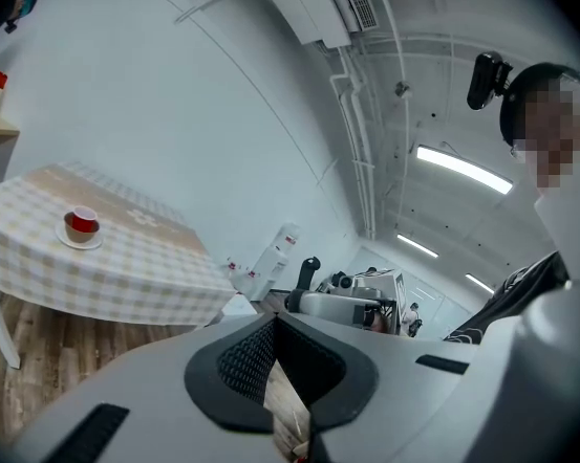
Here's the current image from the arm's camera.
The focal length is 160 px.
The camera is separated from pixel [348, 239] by four hundred fifty-seven centimetres.
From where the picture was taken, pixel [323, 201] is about two hundred eighty-six centimetres away.
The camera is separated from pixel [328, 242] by three hundred seventy-one centimetres.
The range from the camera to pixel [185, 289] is forty-eight centimetres.
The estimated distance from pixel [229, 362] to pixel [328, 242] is three hundred seventy-seven centimetres.
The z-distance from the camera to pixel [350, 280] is twenty-three centimetres.
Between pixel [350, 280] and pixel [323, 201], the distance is two hundred seventy-five centimetres.
